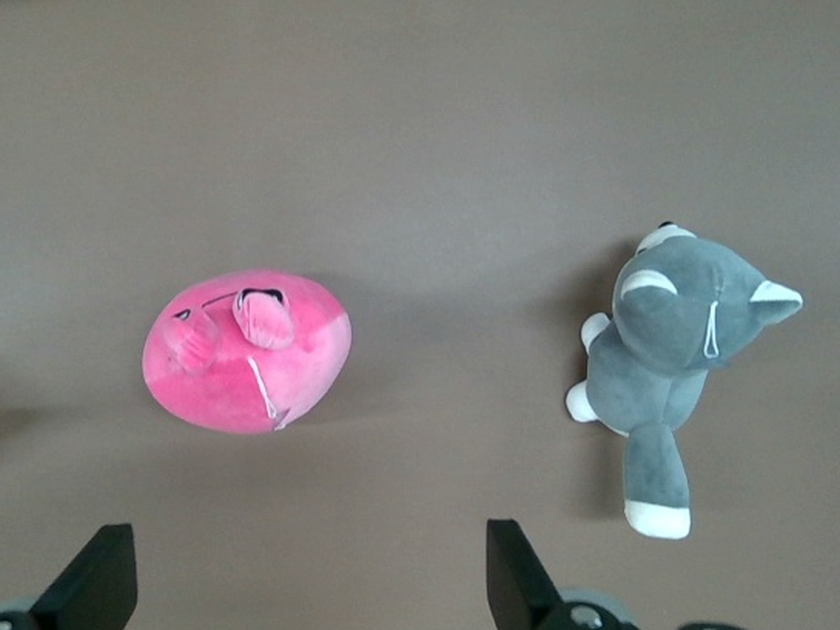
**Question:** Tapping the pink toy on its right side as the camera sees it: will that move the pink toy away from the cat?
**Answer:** yes

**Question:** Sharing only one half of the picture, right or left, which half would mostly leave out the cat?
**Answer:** left

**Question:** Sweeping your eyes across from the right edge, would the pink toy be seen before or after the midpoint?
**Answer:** after

